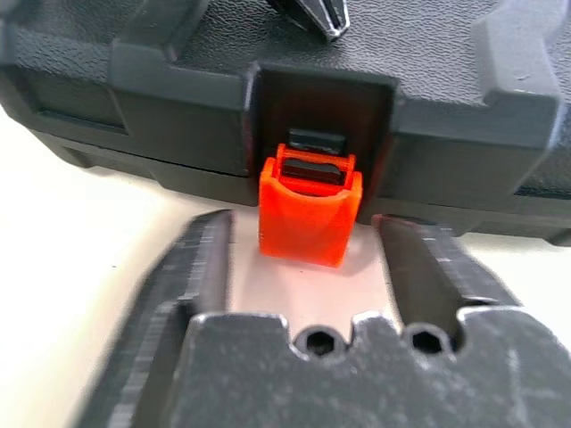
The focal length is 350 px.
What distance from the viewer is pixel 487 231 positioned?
0.415 feet

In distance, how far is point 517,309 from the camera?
0.061 m

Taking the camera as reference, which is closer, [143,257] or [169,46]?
[169,46]

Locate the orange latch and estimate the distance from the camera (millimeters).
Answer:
(309, 208), 100 millimeters

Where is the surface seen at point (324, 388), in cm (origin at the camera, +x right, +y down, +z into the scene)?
(0.6, 2.4, 4.7)

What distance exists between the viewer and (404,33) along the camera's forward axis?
98 mm

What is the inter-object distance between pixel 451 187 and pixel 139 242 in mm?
111

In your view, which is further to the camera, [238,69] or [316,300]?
[316,300]

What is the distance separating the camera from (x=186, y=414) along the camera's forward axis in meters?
0.045

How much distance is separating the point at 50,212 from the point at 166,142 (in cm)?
7.5

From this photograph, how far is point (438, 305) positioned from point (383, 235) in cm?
4.1

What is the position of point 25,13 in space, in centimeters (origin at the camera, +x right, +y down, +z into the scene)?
(-7.6, -5.8, 10.4)

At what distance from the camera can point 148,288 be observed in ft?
0.221

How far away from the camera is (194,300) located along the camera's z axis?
0.216 feet

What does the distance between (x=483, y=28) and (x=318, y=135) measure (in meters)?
0.054

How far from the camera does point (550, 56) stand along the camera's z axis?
0.306ft

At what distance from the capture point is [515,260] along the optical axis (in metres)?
0.132

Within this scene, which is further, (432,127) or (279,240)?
(279,240)
